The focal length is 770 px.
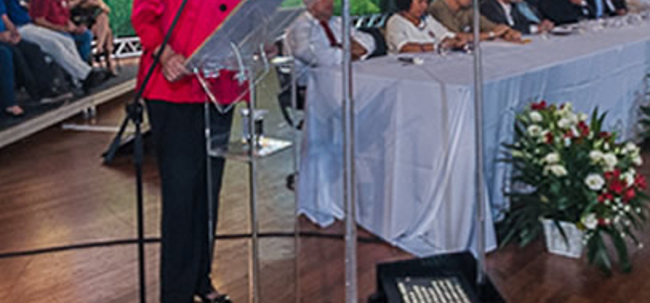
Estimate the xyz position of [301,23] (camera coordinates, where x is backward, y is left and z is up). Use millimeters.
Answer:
(-3899, 119, 649)

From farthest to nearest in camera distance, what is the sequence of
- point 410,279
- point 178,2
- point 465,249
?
1. point 465,249
2. point 410,279
3. point 178,2

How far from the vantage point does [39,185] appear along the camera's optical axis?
412cm

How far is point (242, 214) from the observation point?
373cm

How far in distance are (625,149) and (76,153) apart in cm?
327

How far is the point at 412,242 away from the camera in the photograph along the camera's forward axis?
3.19 m

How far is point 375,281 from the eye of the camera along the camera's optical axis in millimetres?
2891

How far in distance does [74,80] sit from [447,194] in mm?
4251

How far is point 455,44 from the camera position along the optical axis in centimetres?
407

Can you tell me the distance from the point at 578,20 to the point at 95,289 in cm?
521

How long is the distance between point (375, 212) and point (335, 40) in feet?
4.02

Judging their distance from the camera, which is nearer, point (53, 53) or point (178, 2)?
point (178, 2)

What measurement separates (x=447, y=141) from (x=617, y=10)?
5.60 m

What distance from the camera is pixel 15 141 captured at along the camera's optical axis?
5.12 meters

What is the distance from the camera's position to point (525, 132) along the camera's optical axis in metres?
3.31

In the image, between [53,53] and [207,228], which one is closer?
[207,228]

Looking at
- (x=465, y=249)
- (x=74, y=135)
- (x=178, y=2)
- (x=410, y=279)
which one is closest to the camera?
(x=178, y=2)

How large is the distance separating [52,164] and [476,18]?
323 centimetres

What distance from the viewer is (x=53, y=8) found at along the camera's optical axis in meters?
6.27

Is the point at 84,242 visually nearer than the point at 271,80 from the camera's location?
No

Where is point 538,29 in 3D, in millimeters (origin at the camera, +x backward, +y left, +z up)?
(-5123, -1356, 786)

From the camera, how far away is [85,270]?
2.94 m

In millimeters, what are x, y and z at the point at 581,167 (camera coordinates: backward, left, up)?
(-3175, -992, -57)
